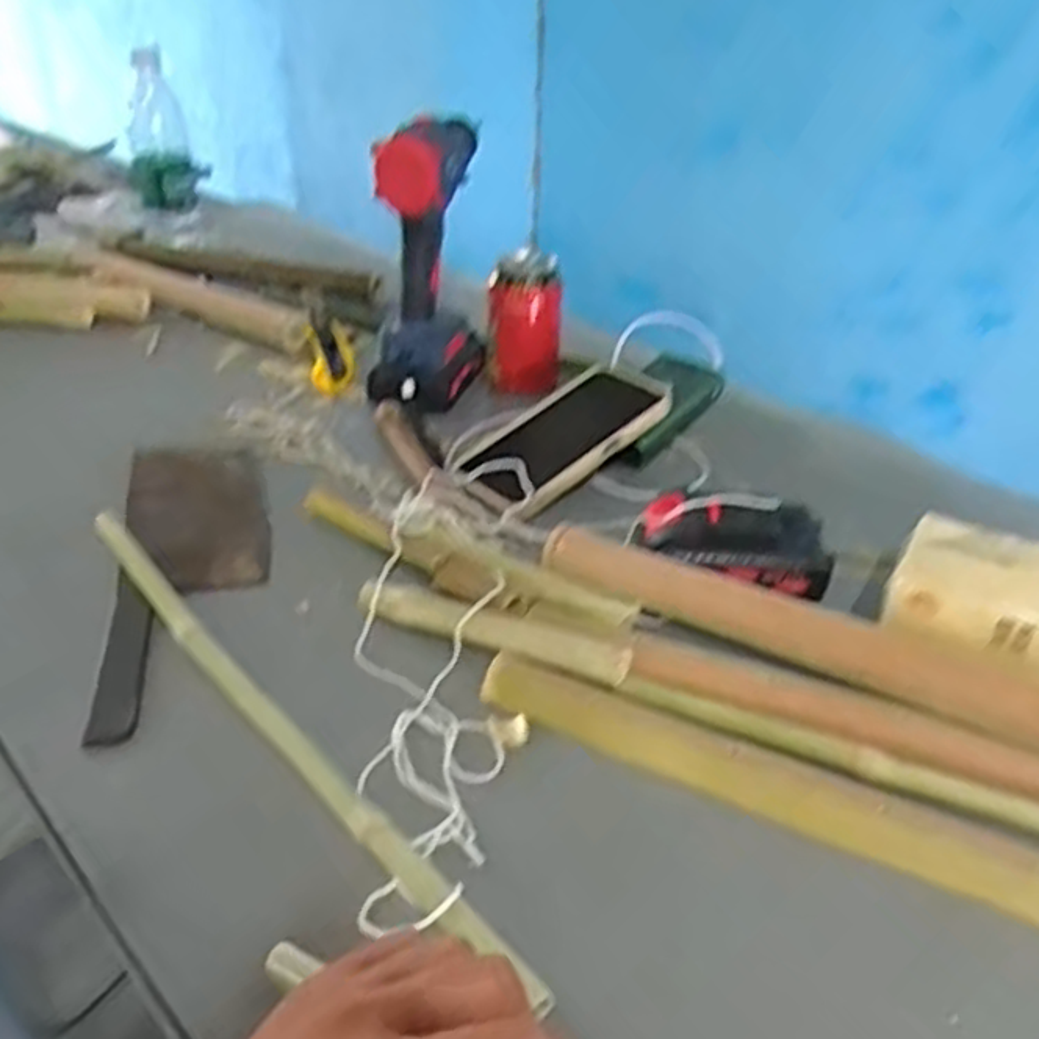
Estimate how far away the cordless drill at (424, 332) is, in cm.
83.0
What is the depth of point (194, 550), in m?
0.63
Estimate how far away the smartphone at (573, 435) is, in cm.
74.7
